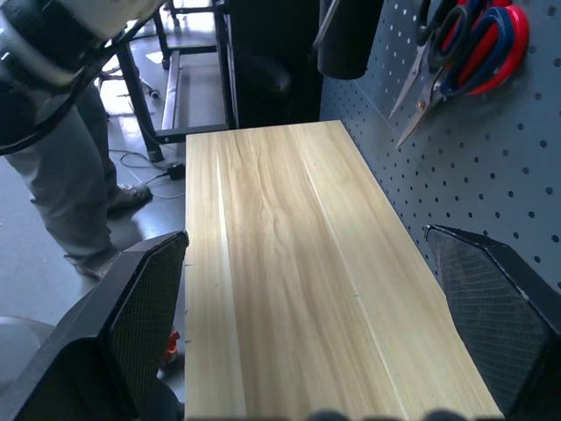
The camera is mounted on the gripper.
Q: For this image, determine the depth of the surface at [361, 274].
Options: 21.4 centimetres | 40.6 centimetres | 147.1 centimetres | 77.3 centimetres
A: 40.6 centimetres
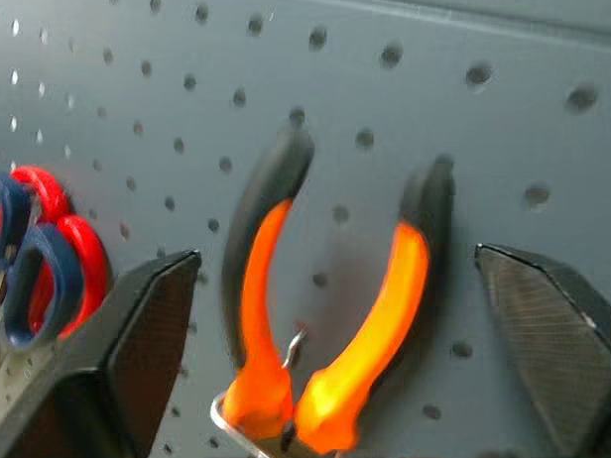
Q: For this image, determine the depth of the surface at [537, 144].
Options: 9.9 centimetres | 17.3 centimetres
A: 9.9 centimetres
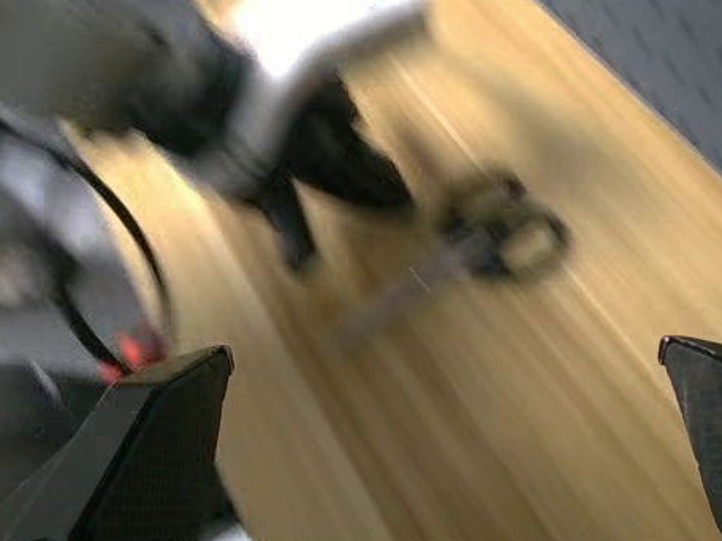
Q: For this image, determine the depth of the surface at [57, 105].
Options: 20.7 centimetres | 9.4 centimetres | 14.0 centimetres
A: 20.7 centimetres
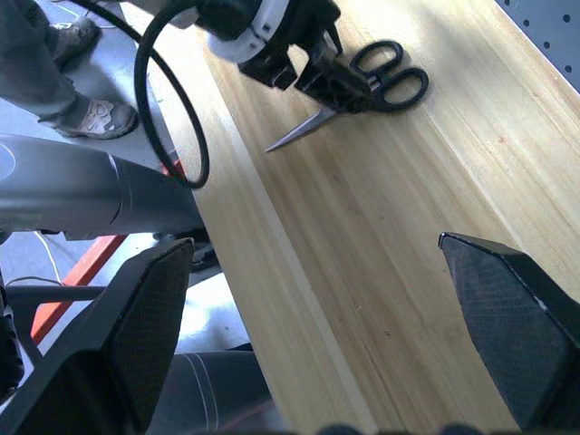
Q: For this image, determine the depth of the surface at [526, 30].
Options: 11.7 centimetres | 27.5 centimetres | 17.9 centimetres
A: 27.5 centimetres
